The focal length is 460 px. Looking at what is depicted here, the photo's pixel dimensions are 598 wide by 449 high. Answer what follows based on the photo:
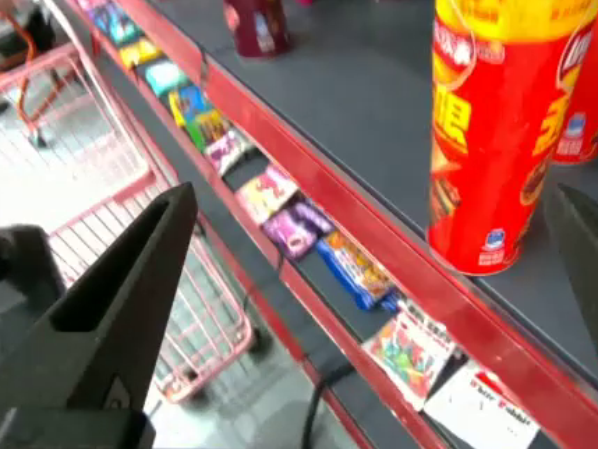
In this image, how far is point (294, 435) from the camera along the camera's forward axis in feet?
3.716

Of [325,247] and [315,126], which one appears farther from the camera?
[325,247]

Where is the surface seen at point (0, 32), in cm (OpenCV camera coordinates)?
(-140.1, -90.6, 222.6)

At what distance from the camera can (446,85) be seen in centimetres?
21.2

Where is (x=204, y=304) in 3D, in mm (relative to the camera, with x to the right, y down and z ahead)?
(-278, 236, 1377)

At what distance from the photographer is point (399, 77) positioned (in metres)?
0.487

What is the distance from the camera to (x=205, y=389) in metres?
1.268

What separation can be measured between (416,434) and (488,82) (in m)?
0.628

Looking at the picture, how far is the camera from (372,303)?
0.756 meters

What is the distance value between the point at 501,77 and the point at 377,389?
634mm

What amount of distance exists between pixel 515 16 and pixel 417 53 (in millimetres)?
367

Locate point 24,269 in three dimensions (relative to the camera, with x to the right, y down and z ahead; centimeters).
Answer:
(-31.9, 5.3, 55.6)

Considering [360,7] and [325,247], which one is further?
[325,247]

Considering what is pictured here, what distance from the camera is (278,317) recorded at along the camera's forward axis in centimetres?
126.9

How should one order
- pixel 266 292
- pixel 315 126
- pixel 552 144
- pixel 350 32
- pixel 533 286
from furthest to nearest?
pixel 266 292, pixel 350 32, pixel 315 126, pixel 533 286, pixel 552 144

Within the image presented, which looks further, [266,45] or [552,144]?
[266,45]

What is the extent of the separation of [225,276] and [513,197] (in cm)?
123.0

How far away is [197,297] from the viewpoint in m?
1.403

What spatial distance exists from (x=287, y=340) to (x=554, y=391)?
98.8 cm

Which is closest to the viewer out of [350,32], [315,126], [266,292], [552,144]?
[552,144]

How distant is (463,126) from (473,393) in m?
0.532

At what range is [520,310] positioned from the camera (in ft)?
0.944

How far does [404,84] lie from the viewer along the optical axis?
479 mm
